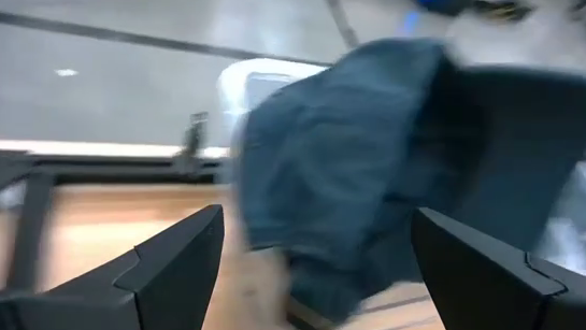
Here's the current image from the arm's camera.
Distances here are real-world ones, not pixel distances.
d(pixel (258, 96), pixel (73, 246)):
7.4 inches.
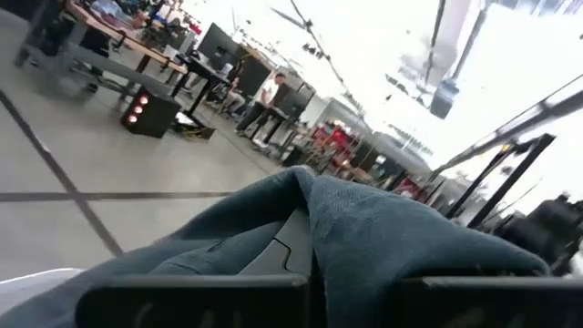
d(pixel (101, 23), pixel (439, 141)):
198.7 inches.
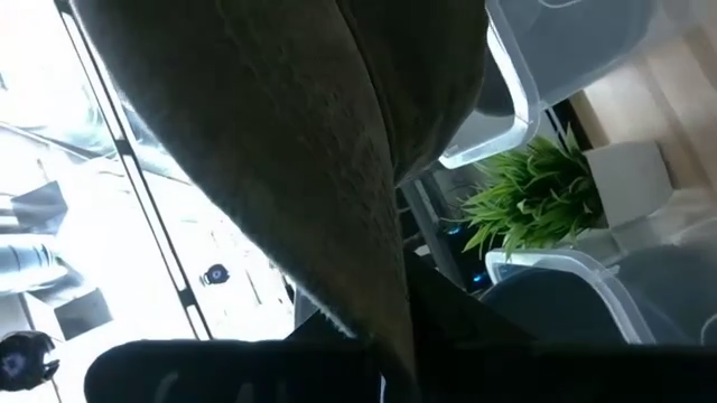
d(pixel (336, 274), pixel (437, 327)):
0.8 inches.
